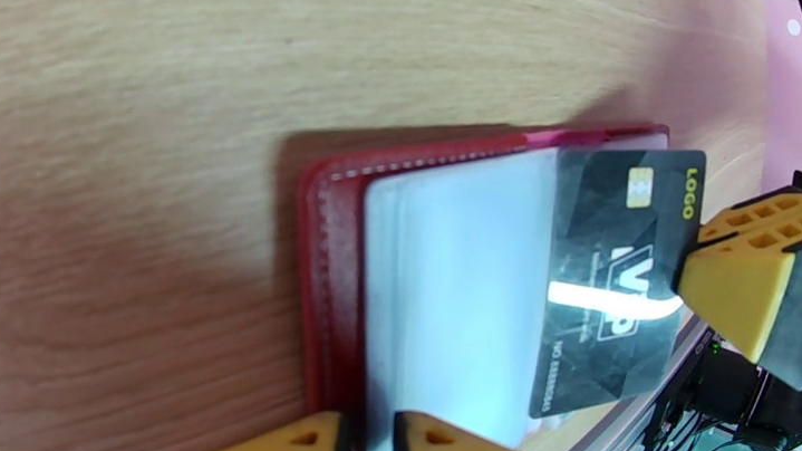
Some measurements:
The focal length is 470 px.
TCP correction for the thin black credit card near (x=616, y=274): right: 2.8 inches, up: 0.4 inches
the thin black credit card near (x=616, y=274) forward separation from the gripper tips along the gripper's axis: 1.4 inches
